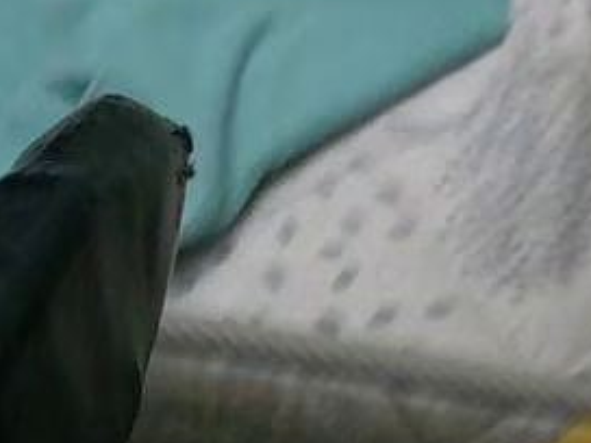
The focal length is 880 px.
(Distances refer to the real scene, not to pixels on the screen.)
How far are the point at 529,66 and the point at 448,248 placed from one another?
0.095 m

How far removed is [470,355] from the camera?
0.899 feet

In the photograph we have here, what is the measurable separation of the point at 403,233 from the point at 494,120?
63mm

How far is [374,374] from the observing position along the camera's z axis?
10.78 inches

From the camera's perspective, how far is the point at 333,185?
1.029 feet

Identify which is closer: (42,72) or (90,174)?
(90,174)

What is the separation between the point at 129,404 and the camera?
0.091m

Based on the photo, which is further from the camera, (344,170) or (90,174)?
(344,170)

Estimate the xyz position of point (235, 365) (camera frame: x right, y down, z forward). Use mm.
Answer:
(-17, 43, 280)

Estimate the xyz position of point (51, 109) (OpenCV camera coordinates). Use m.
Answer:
(-0.085, -0.040, 0.326)

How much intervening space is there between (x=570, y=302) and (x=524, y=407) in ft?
0.125

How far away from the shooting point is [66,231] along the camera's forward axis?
2.86 inches

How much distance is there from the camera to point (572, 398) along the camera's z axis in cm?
26.5

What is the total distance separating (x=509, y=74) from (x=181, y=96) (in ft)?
0.412

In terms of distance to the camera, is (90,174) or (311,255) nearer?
(90,174)

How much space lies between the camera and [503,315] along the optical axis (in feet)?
0.922

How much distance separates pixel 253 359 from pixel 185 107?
97 millimetres

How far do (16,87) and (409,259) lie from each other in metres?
0.157

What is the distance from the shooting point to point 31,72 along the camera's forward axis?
1.122 ft

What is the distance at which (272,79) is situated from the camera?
0.335 metres

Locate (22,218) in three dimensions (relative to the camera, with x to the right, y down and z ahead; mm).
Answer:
(-21, 0, 73)
